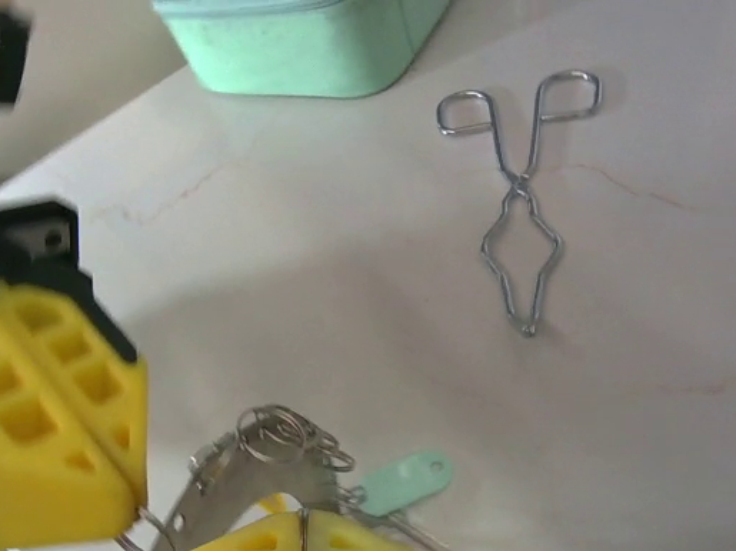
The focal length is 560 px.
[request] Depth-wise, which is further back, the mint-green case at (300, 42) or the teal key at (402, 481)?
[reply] The mint-green case, I'd say.
